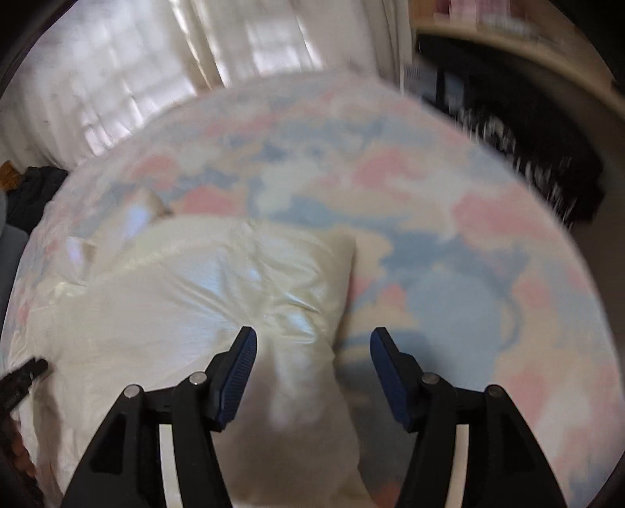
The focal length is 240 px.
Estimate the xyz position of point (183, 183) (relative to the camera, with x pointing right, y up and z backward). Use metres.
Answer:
(-0.210, 0.137, -0.326)

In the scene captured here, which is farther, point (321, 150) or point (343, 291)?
point (321, 150)

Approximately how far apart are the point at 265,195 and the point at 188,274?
0.134 metres

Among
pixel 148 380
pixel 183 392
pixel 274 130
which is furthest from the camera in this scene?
pixel 274 130

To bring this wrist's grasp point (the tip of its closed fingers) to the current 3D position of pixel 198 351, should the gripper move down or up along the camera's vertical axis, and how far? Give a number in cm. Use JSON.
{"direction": "down", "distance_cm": 2.4}

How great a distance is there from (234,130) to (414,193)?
0.364 meters

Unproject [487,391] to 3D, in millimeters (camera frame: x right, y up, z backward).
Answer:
(62, -44, -60)

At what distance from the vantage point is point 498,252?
0.179 m

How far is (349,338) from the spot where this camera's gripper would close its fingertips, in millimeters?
50

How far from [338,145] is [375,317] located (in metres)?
0.250

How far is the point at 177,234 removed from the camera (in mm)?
213

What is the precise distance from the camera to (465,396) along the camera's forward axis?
0.066m

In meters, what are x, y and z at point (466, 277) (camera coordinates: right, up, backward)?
(0.130, -0.008, -0.174)

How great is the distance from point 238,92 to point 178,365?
2.584 feet

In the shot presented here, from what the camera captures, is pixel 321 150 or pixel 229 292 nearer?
pixel 229 292

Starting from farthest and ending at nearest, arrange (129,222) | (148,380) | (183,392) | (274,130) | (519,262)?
(274,130)
(129,222)
(519,262)
(148,380)
(183,392)

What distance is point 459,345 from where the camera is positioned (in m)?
0.147

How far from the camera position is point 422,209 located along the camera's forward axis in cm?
22.1

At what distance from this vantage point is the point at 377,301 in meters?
0.181

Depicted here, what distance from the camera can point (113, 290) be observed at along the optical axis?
190 millimetres

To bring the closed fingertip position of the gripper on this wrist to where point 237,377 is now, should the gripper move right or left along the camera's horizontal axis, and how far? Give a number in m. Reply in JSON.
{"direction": "left", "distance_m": 0.031}

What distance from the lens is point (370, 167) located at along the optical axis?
27.0cm

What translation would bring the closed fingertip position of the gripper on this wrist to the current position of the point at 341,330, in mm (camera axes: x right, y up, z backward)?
(20, -9, -46)

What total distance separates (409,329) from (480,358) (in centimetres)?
6.3

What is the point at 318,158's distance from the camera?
0.297 metres

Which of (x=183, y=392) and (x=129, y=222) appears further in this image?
(x=129, y=222)

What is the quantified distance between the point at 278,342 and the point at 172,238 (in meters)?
0.156
